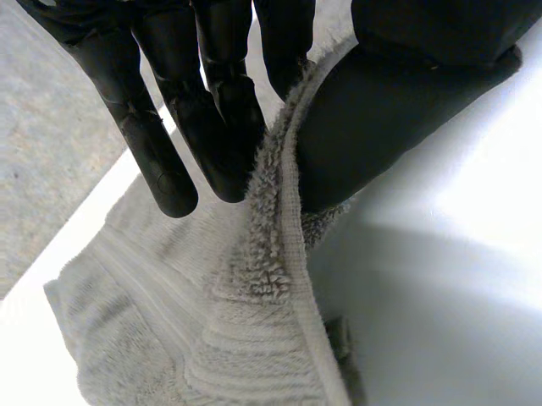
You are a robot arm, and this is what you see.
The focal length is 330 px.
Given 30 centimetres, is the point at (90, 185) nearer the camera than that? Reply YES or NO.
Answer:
NO
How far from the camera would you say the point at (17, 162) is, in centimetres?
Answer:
roughly 51.5 centimetres
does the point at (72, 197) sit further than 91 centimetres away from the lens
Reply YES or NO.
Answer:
NO
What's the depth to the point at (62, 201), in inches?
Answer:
roughly 22.1 inches
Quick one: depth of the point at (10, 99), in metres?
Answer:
roughly 0.499 metres
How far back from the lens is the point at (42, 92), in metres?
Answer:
roughly 0.522 metres
